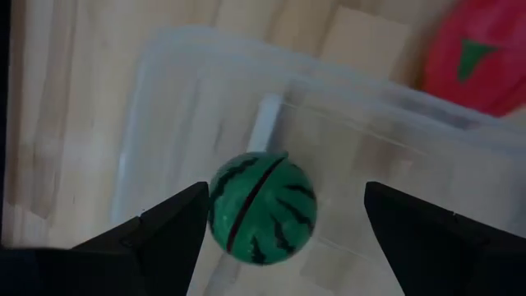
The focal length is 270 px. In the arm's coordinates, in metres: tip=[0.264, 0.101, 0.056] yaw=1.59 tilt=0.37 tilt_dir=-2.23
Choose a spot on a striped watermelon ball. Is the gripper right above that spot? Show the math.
Striped watermelon ball: at (261, 216)
Spot straight below the gripper: (295, 188)
Error right in the image ≈ -0.012 m
Error up in the image ≈ -0.011 m
Image right, in the arm's axes = (cos(yaw), sin(yaw)) = (cos(1.59), sin(1.59)) = (-0.019, 1.000)
Image up, in the arm's axes = (-sin(yaw), cos(yaw)) = (-1.000, -0.019)
Move = error right · image right + error up · image up = -0.012 · (-0.019, 1.000) + (-0.011) · (-1.000, -0.019) = (0.011, -0.012) m
Target = tip + move = (0.264, 0.101) + (0.011, -0.012) = (0.275, 0.089) m
Distance to move = √(0.011² + (-0.012)²) = 0.016 m
Lined up (within 0.02 m)? 0.016 < 0.02, so yes
